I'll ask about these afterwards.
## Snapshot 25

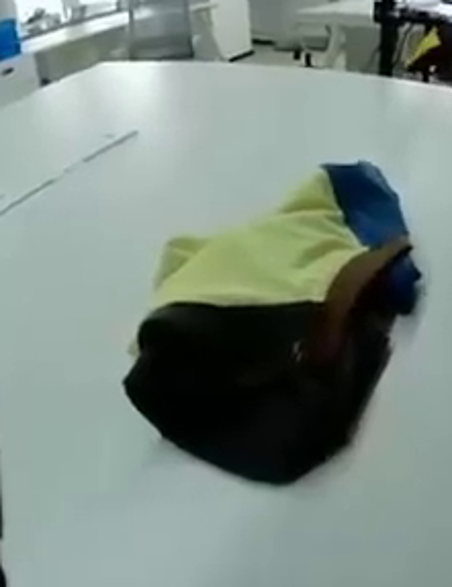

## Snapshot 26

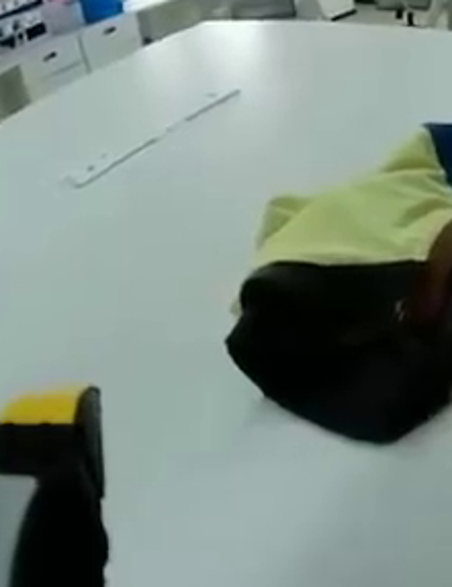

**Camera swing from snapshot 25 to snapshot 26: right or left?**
left

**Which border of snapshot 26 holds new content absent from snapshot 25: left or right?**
left

